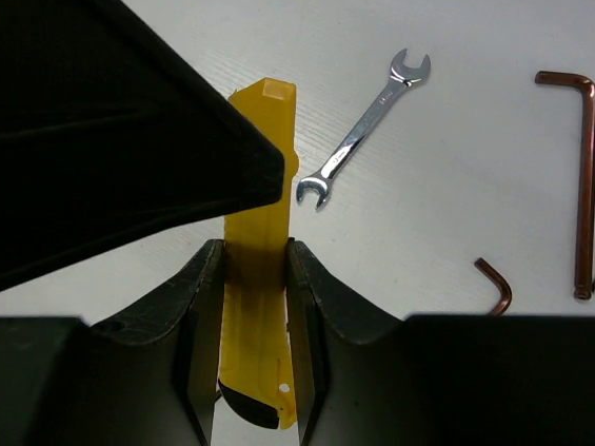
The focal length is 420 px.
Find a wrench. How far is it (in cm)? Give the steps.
Location: (403, 77)
Edges: (311, 189), (410, 67)
Span in the image = √((410 - 311)² + (189 - 67)²) = 157 px
True span ≈ 12.2 cm
Depth = focal length · true span / span in the image = 420 · 12.2 / 157 = 32.6 cm
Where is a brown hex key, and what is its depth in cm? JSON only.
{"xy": [581, 82], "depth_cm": 29.1}
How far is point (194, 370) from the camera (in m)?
0.081
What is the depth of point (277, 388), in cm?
14.7
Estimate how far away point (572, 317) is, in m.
0.033
